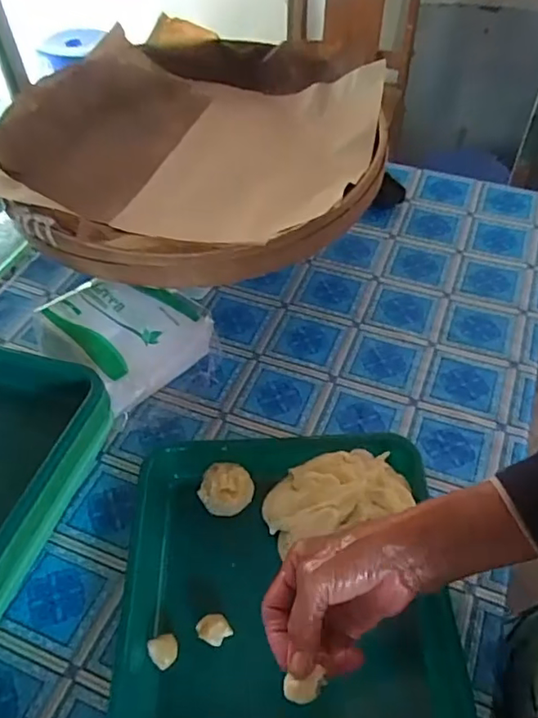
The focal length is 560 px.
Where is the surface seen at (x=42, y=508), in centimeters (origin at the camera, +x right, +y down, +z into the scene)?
(-19.8, 13.1, 49.4)

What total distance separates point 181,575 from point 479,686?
0.275 meters

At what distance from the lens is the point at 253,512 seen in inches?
21.56

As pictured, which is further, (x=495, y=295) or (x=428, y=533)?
(x=495, y=295)

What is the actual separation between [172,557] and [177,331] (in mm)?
254

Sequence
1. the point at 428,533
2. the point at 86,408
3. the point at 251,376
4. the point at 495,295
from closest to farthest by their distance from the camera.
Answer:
the point at 428,533, the point at 86,408, the point at 251,376, the point at 495,295

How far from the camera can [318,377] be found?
26.37 inches

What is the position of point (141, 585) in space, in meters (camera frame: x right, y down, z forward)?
(-0.115, 0.204, 0.503)

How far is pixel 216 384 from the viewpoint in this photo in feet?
2.171

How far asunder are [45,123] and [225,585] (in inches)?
23.80

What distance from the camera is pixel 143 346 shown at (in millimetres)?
646

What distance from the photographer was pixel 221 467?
21.56 inches

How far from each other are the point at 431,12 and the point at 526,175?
21.12 inches

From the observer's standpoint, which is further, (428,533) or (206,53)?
(206,53)

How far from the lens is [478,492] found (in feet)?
1.223

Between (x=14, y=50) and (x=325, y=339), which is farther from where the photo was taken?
(x=14, y=50)

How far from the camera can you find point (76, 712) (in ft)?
1.482

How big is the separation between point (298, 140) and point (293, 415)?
1.170ft

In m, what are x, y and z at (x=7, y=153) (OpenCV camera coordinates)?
(-0.315, -0.247, 0.708)

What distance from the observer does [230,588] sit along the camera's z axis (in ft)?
1.680

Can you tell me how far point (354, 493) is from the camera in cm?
49.7

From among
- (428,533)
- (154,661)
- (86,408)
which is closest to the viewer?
(428,533)

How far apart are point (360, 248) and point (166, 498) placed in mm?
456
